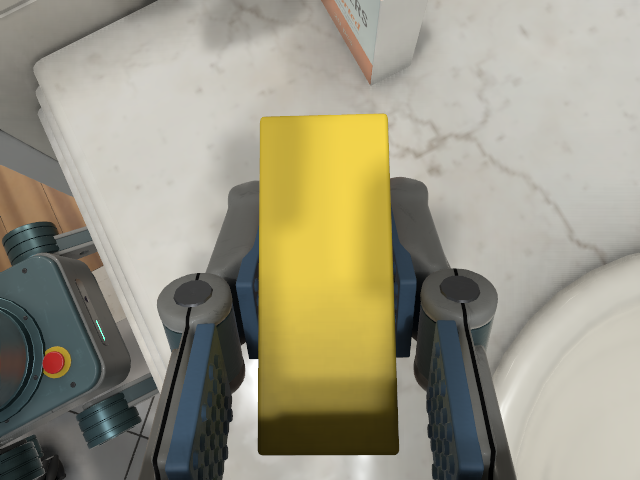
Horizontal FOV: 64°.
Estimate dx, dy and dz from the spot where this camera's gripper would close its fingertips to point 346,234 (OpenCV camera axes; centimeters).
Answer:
(0.3, -0.3, -3.1)

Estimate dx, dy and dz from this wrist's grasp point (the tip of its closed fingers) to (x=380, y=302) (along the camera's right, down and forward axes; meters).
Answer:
(0.010, 0.011, -0.034)

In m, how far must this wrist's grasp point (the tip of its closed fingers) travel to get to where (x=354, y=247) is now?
0.03

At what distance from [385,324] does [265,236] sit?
3.0cm

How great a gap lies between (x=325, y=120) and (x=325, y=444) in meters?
0.07

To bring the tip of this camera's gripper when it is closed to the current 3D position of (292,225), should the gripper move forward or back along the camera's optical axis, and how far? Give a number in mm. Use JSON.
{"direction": "back", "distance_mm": 30}

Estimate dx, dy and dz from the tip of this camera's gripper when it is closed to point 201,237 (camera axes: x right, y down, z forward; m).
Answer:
(-0.072, -0.003, 0.163)

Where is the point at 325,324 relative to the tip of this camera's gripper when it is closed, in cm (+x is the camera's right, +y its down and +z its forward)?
(-0.1, 1.5, -3.4)

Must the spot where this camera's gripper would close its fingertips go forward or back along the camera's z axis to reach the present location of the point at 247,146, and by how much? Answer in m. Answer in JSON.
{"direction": "forward", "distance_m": 0.170}

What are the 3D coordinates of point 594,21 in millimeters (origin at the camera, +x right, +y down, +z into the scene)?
(167, -133, 309)

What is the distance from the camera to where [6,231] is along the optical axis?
1.23 m

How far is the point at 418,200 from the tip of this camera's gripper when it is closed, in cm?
2.6

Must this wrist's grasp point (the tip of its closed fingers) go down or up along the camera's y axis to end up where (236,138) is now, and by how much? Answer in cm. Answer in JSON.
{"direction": "up", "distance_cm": 6.3}

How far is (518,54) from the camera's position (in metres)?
0.31

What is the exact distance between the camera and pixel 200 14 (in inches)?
12.65

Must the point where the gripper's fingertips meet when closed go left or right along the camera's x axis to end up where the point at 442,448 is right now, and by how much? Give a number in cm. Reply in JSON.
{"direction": "right", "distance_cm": 1.8}

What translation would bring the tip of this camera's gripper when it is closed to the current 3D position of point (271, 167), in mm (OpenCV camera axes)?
(-13, -17, -28)

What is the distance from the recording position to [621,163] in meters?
0.29

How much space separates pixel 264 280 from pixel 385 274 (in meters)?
0.03

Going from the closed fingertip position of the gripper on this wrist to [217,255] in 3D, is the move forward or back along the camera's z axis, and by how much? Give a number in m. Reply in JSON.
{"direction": "back", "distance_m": 0.021}
